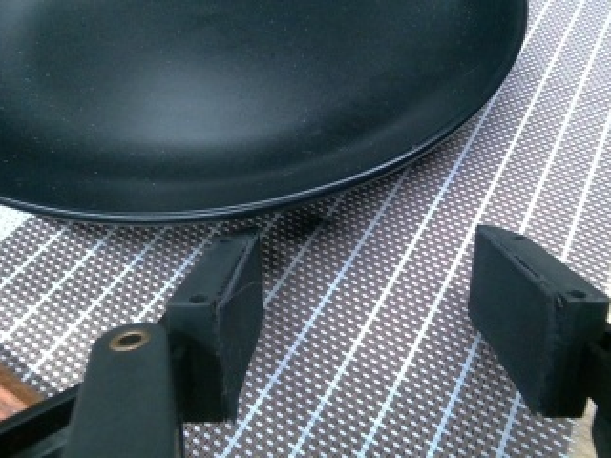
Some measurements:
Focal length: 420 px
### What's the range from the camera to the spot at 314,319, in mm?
Estimated at 110 millimetres.

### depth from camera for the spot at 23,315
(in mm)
The depth is 115 millimetres.

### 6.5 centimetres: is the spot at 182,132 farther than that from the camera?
Yep

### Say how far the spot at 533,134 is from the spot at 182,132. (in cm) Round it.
It's about 12 centimetres.

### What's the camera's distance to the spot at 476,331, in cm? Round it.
11 centimetres, roughly.

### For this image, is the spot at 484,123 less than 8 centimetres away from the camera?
Nope

